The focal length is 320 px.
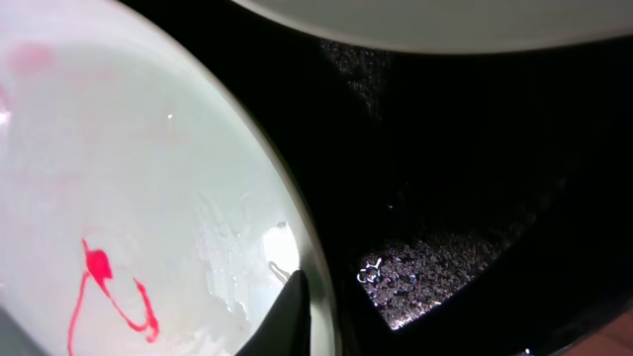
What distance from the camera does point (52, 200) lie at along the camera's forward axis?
0.396ft

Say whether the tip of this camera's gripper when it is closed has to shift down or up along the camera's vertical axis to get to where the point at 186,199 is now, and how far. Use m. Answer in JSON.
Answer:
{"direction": "up", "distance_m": 0.028}

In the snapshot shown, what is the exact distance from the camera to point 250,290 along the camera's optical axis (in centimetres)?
10.2

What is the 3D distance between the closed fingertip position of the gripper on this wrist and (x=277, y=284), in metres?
0.01

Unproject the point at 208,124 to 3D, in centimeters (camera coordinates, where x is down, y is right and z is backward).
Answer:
(-1.6, -3.2, -9.7)

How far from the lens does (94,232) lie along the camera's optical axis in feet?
0.39

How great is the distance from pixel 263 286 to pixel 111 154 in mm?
67

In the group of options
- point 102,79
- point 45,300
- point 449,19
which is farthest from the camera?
point 45,300

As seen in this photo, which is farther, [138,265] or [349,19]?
[138,265]

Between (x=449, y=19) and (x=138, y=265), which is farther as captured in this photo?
(x=138, y=265)

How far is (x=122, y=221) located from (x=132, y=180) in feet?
0.06

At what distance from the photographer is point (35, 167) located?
11.9cm

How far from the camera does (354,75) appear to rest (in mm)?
82

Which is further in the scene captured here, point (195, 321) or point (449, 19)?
point (195, 321)

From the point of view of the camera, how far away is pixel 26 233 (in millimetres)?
132

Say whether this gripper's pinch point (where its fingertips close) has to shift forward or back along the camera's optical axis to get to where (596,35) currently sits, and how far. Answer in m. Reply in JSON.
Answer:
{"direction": "back", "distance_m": 0.032}

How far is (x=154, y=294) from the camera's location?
0.382 feet

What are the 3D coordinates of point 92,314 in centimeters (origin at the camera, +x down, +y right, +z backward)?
(5.7, -9.1, -13.1)

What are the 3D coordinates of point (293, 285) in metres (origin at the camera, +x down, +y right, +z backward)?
(0.028, -0.005, -0.082)

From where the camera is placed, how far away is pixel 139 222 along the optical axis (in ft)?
0.36

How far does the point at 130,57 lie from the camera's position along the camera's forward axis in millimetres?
95

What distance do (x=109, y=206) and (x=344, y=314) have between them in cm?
9.2

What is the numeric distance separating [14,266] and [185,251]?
0.10 meters

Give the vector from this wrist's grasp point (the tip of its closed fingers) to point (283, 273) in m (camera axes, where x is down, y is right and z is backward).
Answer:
(-0.006, -0.009, -0.002)

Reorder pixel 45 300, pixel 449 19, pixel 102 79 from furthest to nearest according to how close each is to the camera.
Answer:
pixel 45 300
pixel 102 79
pixel 449 19

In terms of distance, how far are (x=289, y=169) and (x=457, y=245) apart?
51mm

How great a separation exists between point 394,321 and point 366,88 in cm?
6.7
